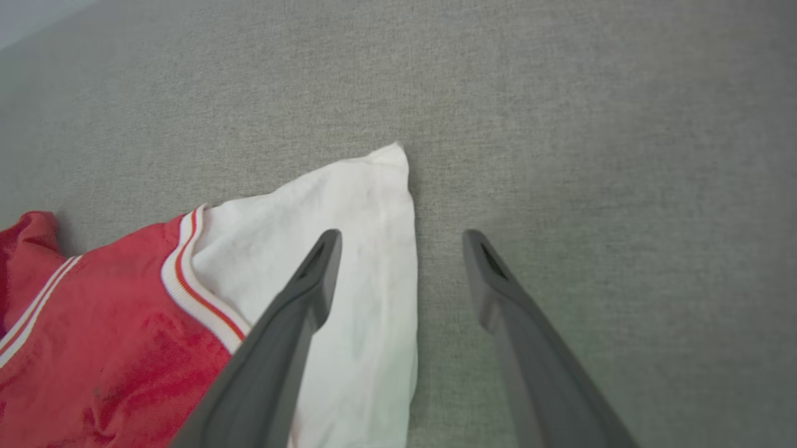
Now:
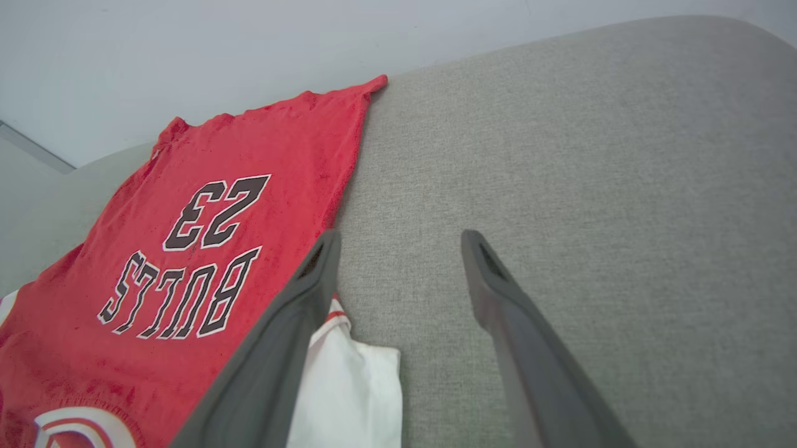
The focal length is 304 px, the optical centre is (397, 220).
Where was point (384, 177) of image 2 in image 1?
[319, 112]
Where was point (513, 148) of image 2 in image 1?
[511, 68]
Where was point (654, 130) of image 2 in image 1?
[726, 49]
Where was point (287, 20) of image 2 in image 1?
out of view
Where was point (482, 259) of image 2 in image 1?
on the gripper
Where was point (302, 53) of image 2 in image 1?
out of view
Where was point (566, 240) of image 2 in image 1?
[571, 234]
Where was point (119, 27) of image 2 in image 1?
out of view
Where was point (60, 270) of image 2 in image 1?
out of view
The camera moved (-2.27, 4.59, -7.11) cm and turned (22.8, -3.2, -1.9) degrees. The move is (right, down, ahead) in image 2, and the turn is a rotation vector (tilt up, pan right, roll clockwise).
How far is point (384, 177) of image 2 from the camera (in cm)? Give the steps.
In image 1: (319, 112)
Lens distortion: small
Corrected for the turn = (319, 112) rotated by (-22.8, 3.2, 1.9) degrees = (342, 236)
Disparity in y = 236 - 177 = 59 px
Pixels from centre = 236 - 220 = 16 px
Depth = (focal length * move down - pixels from centre * move ahead) / disparity = (304 * 4.59 - 16 * (-7.11)) / 59 = (1395.36 - (-113.76)) / 59 = 1509.12 / 59 = 25.6 cm
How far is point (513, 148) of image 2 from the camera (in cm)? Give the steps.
In image 1: (511, 68)
Lens distortion: small
Corrected for the turn = (511, 68) rotated by (-22.8, 3.2, 1.9) degrees = (521, 202)
Disparity in y = 202 - 148 = 54 px
Pixels from centre = 202 - 220 = -18 px
Depth = (focal length * move down - pixels from centre * move ahead) / disparity = (304 * 4.59 - (-18) * (-7.11)) / 54 = (1395.36 - 127.98) / 54 = 1267.38 / 54 = 23.5 cm
